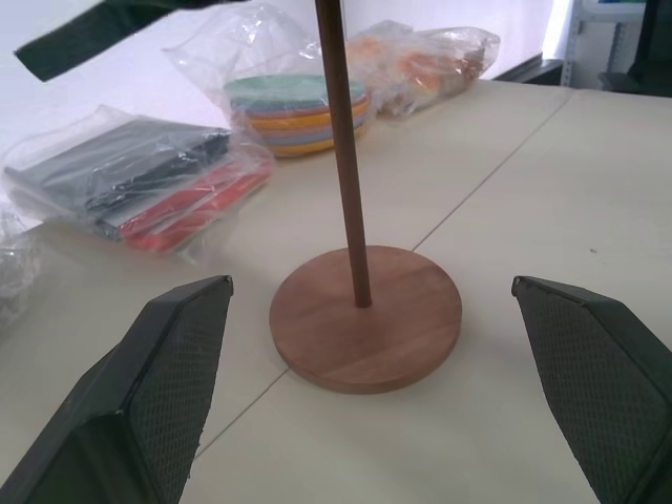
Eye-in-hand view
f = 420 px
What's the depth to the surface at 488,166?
~474 mm
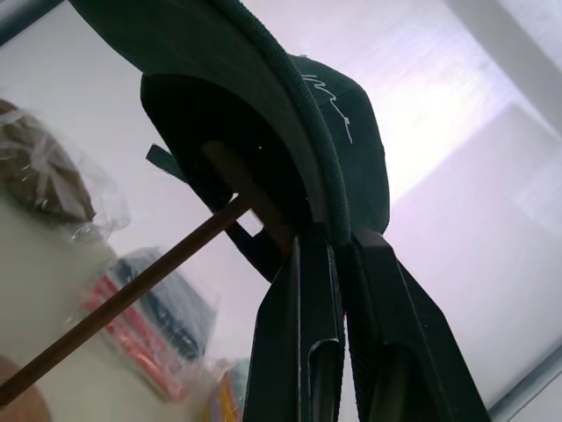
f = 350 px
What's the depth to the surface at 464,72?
~765 mm
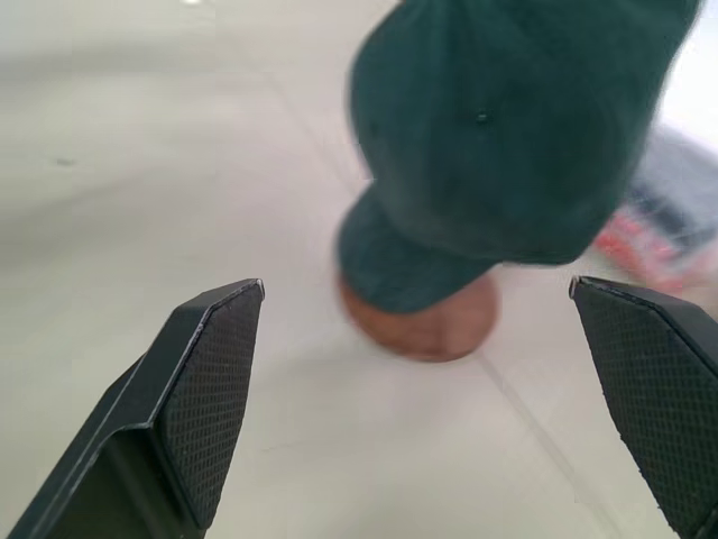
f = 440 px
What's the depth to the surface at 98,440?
~54 mm
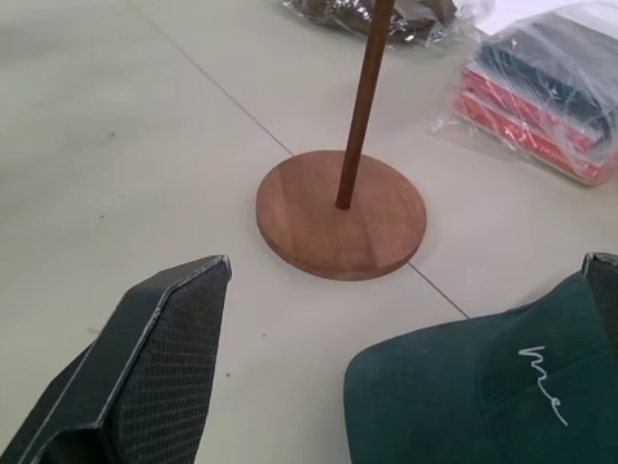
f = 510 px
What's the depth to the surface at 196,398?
~83 mm
